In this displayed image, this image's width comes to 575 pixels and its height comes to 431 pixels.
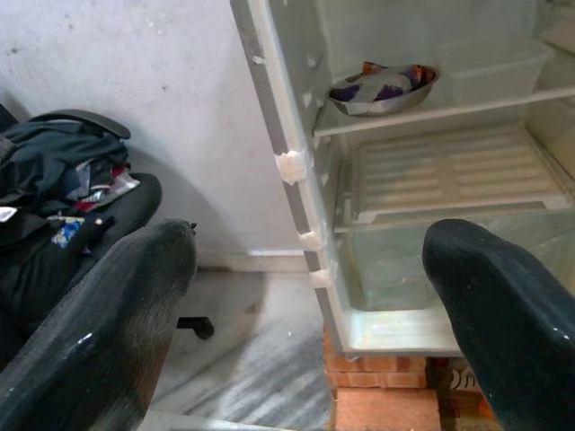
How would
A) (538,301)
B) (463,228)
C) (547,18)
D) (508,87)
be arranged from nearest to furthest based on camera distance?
1. (538,301)
2. (463,228)
3. (508,87)
4. (547,18)

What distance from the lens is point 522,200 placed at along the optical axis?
0.534m

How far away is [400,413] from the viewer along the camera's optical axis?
2.413ft

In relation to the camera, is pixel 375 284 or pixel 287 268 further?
pixel 287 268

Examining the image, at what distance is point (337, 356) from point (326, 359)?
0.032m

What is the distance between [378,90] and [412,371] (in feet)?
1.809

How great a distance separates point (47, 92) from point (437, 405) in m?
1.236

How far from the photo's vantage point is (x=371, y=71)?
0.587 metres

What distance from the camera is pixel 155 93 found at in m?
0.940

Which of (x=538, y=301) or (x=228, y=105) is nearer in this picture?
(x=538, y=301)

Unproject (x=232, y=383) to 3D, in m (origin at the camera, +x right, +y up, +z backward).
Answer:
(-0.138, -0.439, -0.942)

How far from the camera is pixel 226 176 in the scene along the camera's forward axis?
1039 millimetres

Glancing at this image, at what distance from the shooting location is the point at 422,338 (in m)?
0.675

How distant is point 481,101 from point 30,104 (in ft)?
3.805

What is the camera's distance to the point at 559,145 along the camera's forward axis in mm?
585

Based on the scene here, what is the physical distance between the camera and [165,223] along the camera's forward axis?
0.090 metres

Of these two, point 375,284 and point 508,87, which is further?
point 375,284

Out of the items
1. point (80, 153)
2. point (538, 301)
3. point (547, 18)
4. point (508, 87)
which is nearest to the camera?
point (538, 301)

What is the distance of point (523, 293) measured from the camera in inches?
2.51

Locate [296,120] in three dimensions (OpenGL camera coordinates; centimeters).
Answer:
(1.2, 11.4, -45.2)

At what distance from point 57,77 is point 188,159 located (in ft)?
1.303

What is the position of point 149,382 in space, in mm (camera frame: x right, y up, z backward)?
(-28, -35, -75)

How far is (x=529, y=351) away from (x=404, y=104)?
48.1 centimetres
